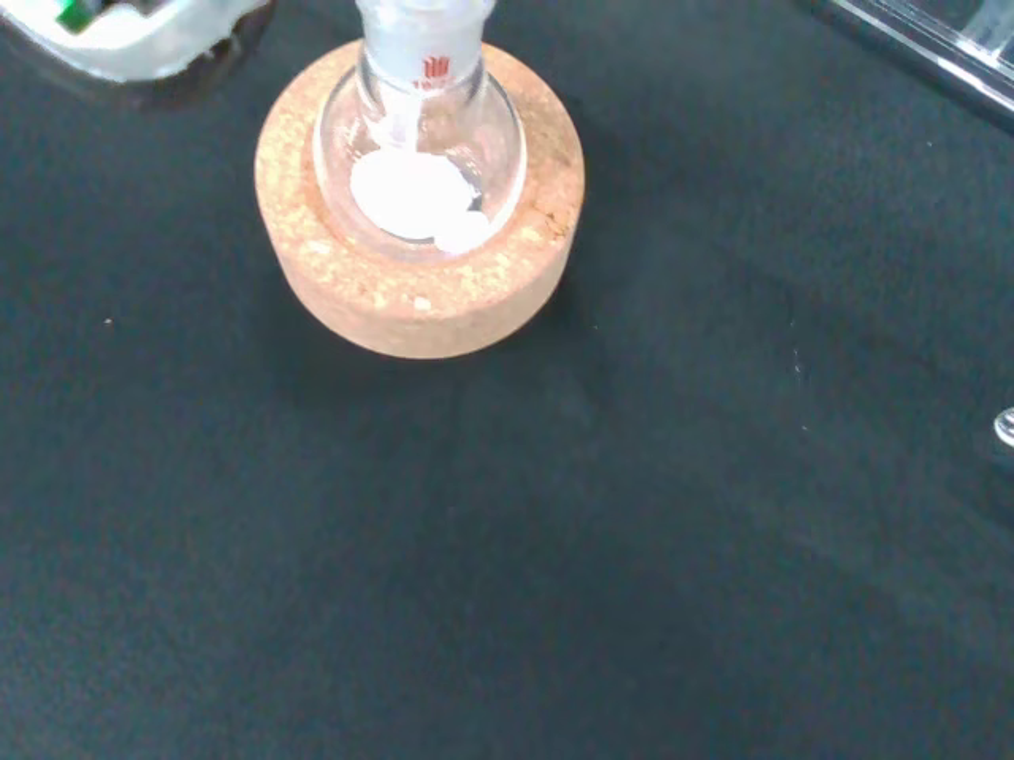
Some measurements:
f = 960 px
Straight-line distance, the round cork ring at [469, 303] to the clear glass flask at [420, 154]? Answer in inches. 1.4 inches
